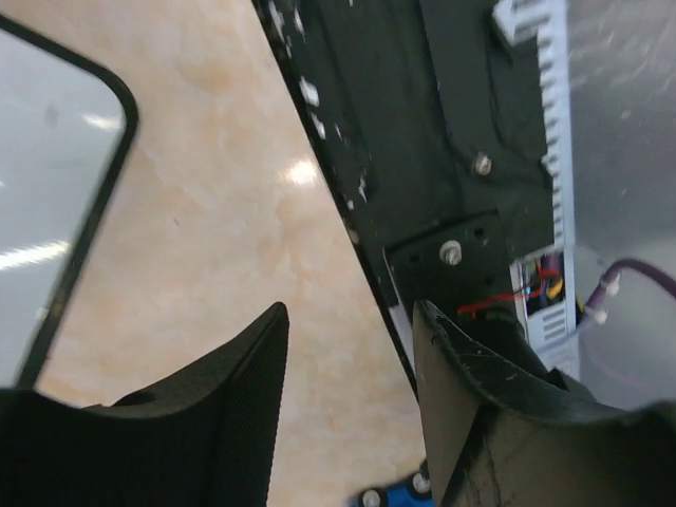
farther from camera (the spot at x=437, y=397 vs the spot at x=533, y=45) - the spot at x=533, y=45
farther from camera (the spot at x=148, y=167 vs the spot at x=465, y=295) - the spot at x=465, y=295
farther from camera (the spot at x=146, y=260 vs the spot at x=209, y=454) - the spot at x=146, y=260
range to the spot at x=80, y=250 - 9 inches
